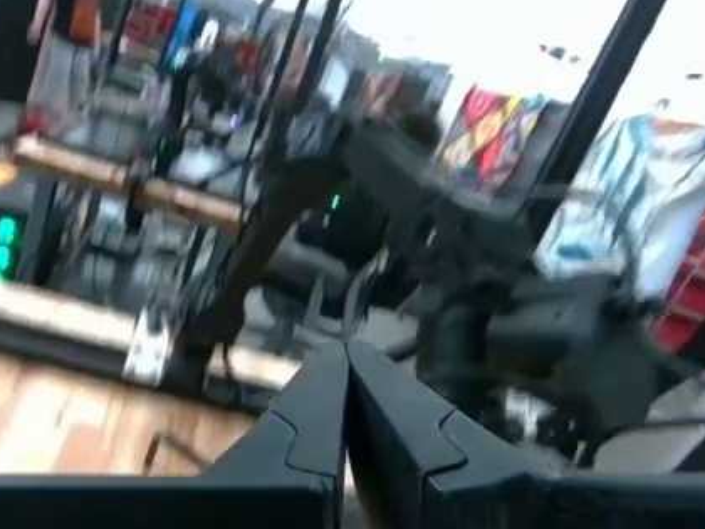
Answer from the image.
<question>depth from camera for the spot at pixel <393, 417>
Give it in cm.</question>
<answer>7.3 cm</answer>
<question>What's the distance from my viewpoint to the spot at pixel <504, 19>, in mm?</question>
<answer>4270 mm</answer>
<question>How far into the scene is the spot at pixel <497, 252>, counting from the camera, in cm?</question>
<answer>32.7 cm</answer>
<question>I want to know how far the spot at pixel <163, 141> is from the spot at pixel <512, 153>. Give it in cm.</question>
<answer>248.0 cm</answer>
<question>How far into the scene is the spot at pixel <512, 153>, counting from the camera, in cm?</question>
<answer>373.1 cm</answer>
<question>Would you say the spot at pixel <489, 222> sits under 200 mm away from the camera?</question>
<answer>no</answer>
